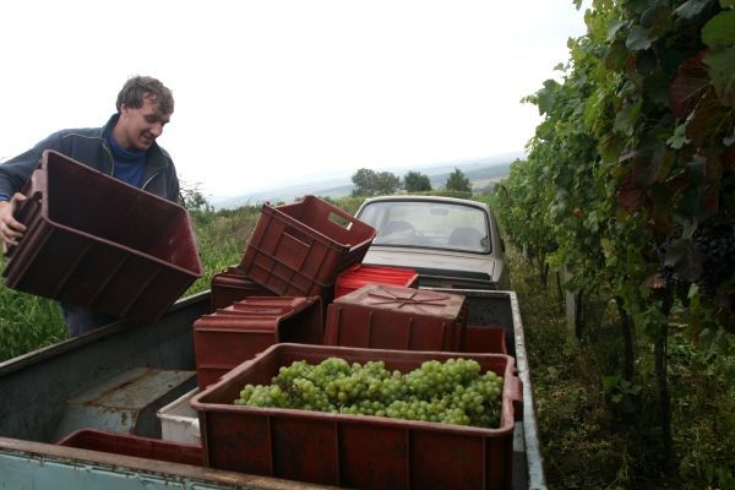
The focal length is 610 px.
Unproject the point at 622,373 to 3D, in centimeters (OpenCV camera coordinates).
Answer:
(209, 105, 501)

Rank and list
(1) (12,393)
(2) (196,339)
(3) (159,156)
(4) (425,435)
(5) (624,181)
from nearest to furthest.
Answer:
(4) (425,435)
(5) (624,181)
(1) (12,393)
(2) (196,339)
(3) (159,156)

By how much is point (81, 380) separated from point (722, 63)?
274 centimetres

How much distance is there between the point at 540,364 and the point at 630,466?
7.46 feet

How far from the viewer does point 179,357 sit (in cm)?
355

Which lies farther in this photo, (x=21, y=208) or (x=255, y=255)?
(x=255, y=255)

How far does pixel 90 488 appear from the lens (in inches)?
65.9

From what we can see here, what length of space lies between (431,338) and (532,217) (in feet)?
22.3

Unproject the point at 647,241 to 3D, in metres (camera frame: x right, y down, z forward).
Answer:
(1.34, -0.01, 2.91)

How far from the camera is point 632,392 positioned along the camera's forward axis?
382 centimetres

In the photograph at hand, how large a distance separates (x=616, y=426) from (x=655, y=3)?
3384 mm

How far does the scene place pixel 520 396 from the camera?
1.78 m

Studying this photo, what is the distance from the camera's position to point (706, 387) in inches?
182

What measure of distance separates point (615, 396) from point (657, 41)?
2.79 m

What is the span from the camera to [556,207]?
4723 millimetres

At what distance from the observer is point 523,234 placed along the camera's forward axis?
425 inches

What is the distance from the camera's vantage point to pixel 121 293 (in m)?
2.98

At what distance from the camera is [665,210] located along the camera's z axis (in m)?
1.76

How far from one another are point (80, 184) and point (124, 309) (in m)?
0.78

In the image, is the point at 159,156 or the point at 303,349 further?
the point at 159,156

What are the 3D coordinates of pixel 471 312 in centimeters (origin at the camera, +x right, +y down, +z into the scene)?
(70, 46, 414)

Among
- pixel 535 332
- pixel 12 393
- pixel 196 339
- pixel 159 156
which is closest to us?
pixel 12 393

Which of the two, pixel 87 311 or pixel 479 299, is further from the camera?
pixel 479 299
